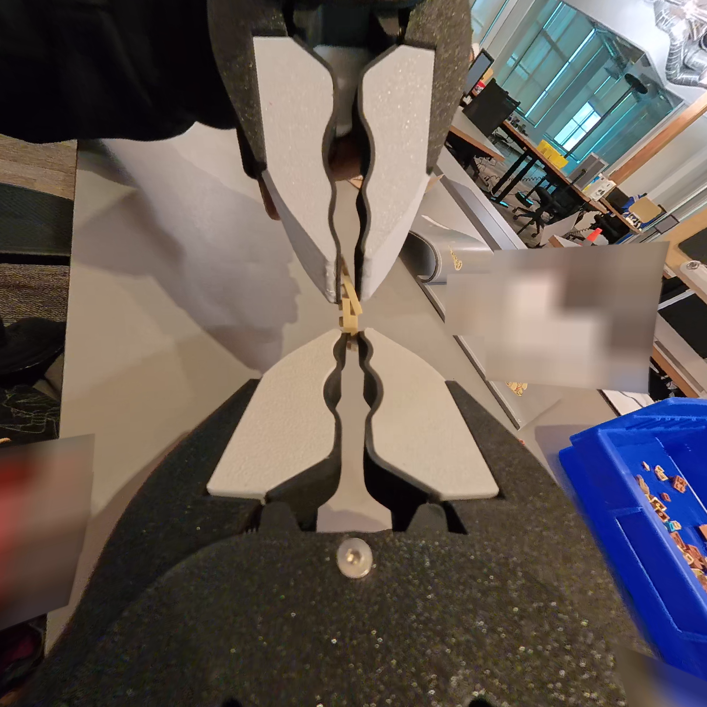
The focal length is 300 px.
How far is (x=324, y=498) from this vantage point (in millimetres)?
77

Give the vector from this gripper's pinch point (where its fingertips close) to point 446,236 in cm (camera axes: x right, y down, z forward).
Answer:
(11.7, -13.6, 22.6)

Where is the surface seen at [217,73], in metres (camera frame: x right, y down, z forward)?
(-0.078, -0.159, 0.169)

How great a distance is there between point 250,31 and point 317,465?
0.460ft

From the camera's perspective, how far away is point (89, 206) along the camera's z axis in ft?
0.645

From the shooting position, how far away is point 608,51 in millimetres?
4995

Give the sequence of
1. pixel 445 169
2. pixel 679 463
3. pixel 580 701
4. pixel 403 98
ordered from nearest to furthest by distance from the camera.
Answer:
pixel 580 701 < pixel 403 98 < pixel 679 463 < pixel 445 169

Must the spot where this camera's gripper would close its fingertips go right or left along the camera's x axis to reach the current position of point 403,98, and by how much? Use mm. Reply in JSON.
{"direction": "right", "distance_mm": 19}

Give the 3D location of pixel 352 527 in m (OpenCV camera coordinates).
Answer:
(-0.001, 0.097, 0.166)

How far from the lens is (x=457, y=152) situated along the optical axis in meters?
2.599

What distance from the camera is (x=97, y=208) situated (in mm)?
199

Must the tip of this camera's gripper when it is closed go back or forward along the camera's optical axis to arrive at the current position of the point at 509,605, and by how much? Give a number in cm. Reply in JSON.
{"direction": "back", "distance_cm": 9.9}

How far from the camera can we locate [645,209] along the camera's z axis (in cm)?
430.4

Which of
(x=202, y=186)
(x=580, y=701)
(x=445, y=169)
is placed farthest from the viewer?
(x=445, y=169)

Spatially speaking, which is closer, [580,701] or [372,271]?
[580,701]

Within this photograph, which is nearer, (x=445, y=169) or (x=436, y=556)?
(x=436, y=556)

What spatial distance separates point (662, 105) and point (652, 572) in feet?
26.252

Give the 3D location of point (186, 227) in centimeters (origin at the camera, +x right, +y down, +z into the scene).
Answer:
(-12.8, -9.7, 22.7)

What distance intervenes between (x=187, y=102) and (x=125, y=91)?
33 millimetres

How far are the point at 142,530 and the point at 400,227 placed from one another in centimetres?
12.1

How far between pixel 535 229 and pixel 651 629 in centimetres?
572.3

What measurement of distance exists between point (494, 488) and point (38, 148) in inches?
74.96

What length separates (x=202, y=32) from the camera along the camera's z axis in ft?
0.511

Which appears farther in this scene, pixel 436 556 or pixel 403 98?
pixel 403 98

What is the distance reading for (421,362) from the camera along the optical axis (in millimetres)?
104

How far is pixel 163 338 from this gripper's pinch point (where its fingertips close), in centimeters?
11.4

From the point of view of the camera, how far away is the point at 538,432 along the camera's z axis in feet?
0.992
